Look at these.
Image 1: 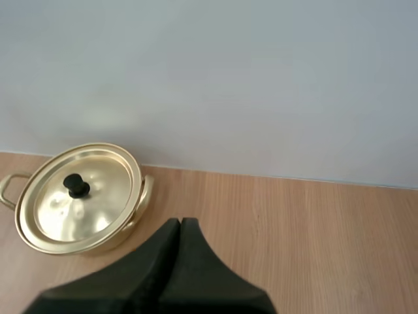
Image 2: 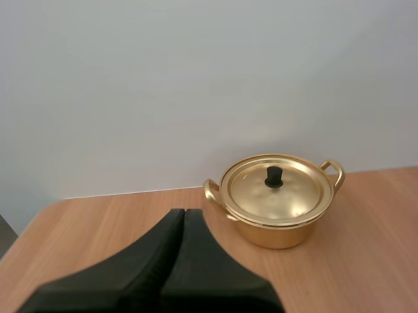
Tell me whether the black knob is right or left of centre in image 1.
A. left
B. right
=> A
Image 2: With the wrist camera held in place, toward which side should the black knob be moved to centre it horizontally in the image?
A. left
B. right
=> A
